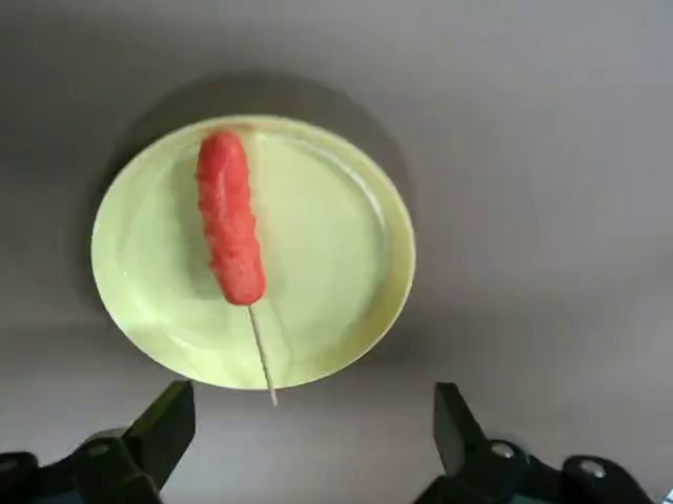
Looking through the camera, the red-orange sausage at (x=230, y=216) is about 8.3 inches away.
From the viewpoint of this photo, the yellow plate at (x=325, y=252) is 10.2 inches away.
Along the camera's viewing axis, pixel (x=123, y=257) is 9.5 inches out.
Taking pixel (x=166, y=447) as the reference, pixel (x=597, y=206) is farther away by 6.1 inches.
